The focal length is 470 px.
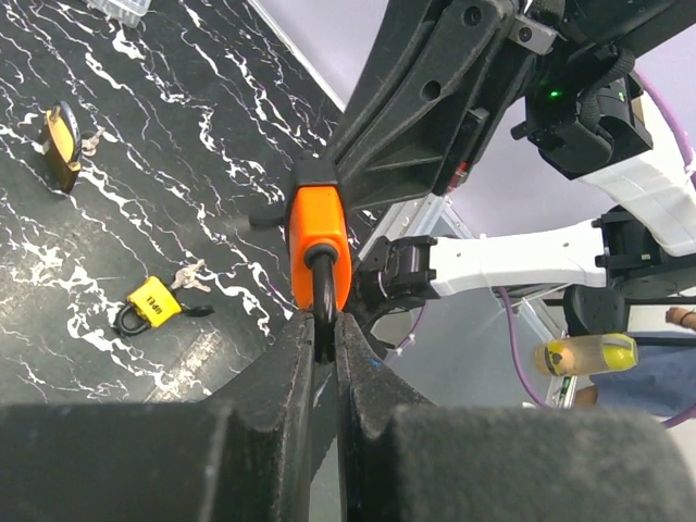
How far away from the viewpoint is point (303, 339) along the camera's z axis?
112mm

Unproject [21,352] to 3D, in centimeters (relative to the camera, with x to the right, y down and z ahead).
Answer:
(-31.0, 8.7, 42.9)

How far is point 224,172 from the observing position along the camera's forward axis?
0.624 m

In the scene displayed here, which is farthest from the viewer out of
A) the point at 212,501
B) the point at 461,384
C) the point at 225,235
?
the point at 461,384

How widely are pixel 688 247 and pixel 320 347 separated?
1.470 ft

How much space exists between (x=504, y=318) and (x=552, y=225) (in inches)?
8.09

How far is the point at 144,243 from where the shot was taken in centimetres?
53.1

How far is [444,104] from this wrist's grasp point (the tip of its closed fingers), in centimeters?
13.5

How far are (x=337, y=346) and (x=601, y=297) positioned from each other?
5.531 feet

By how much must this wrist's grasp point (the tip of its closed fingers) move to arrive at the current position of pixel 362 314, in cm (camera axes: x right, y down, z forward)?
(2.8, 5.9, 53.2)

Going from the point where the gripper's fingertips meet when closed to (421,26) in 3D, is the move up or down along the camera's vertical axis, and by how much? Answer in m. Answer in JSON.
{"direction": "up", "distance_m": 0.123}

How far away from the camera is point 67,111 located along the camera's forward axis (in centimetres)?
47.0

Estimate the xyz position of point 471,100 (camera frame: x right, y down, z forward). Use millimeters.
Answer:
(58, -76, 224)

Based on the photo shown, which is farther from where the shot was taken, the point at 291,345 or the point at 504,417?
the point at 291,345

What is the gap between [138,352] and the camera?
49.6cm

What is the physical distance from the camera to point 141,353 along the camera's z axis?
1.633ft

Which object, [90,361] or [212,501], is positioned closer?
[212,501]

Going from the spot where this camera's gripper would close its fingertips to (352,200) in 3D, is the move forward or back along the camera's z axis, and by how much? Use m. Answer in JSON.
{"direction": "forward", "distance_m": 0.083}

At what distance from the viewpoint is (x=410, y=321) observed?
0.758 metres

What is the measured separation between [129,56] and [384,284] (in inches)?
17.28

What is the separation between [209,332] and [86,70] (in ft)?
1.125

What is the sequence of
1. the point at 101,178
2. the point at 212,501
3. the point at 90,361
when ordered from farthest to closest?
the point at 101,178, the point at 90,361, the point at 212,501

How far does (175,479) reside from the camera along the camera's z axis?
1.17 inches

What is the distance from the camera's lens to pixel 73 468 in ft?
0.098

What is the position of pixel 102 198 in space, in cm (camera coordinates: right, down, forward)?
(-27.5, -7.0, 51.5)

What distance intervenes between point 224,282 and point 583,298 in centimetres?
128.4
